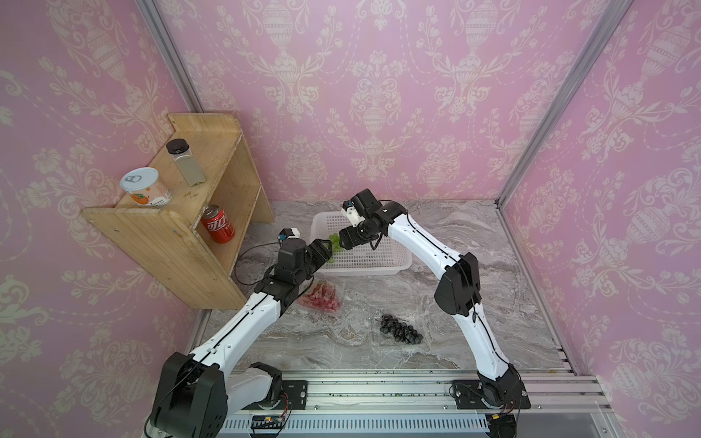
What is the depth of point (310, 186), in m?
1.196
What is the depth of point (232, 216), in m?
0.898
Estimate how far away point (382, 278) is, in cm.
98.5
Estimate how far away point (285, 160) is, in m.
1.096
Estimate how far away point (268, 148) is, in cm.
105.5
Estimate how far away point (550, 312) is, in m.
0.957
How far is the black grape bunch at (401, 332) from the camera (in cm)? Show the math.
Edge pixels: (382, 321), (420, 342)
Actual span ≈ 12.7 cm
Apparent span = √((420 − 382)² + (342 − 321)²) = 43 px
Focal length ≈ 270 px
Distance = focal length × actual span / apparent span = 270 × 12.7 / 43 = 79.7 cm
